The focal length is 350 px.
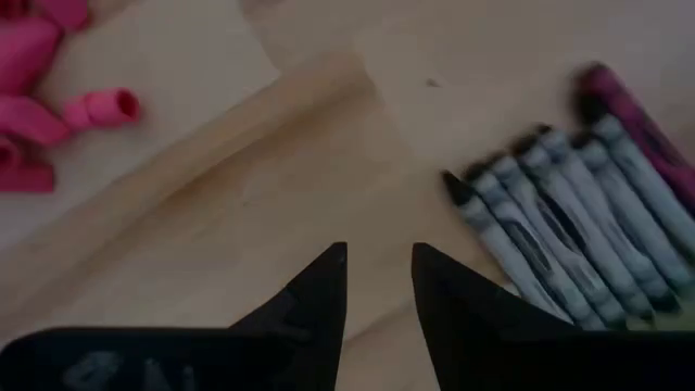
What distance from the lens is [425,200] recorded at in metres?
0.13

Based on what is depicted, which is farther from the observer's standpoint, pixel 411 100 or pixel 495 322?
pixel 411 100

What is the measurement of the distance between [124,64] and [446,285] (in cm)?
11.7

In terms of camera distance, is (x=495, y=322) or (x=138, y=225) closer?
(x=495, y=322)

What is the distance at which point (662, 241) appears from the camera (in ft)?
0.43

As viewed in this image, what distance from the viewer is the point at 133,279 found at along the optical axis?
121 millimetres

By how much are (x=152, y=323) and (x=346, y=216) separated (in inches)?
3.11

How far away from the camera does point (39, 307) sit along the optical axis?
120 millimetres

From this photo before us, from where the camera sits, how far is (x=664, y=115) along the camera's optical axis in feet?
0.42

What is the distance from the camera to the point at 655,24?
12.3 centimetres

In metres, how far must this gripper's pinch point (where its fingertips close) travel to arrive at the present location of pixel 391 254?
0.02

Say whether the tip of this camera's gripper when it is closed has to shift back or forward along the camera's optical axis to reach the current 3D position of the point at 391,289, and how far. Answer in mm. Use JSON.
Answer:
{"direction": "forward", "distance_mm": 20}

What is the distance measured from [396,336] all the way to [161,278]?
0.288 feet

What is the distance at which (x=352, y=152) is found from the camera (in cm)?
12.1

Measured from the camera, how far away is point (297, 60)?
0.379ft

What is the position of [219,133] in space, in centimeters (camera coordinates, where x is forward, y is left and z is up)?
(11.7, 4.3, 2.2)

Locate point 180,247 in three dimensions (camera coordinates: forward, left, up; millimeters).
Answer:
(121, 58, -17)

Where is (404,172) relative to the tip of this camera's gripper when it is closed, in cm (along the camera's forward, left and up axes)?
(1.4, -0.9, 2.8)

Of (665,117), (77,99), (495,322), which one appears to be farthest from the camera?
(665,117)

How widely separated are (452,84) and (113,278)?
0.14 meters

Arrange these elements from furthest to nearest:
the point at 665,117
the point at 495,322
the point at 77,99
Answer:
the point at 665,117
the point at 77,99
the point at 495,322

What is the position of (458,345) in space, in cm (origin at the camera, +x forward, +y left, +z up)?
(7.2, -2.2, -3.0)

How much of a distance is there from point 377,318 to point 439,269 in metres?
0.06

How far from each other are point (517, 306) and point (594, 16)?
0.11 metres

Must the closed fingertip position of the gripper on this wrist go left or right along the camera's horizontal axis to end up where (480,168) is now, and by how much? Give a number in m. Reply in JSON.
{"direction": "right", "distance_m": 0.036}

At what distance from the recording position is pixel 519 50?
12.1 centimetres
